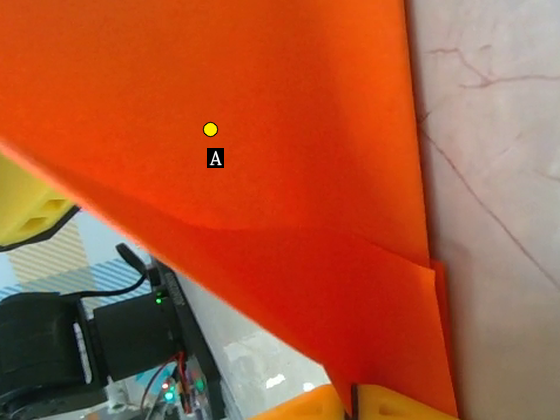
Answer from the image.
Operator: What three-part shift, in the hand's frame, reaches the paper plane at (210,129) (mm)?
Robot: 19 mm to the left; 58 mm up; 6 mm back
